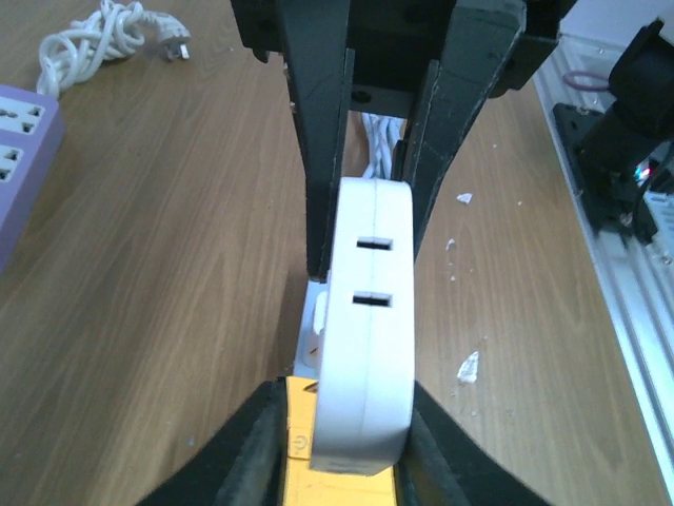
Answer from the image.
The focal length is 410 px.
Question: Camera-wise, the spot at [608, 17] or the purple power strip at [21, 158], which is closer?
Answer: the purple power strip at [21, 158]

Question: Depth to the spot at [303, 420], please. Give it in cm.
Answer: roughly 17.9 cm

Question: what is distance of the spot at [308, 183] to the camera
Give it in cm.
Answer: roughly 11.0 cm

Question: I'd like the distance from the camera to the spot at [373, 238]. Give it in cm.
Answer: roughly 8.8 cm

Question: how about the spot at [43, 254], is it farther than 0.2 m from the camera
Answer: yes

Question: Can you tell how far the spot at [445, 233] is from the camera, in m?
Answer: roughly 0.376 m

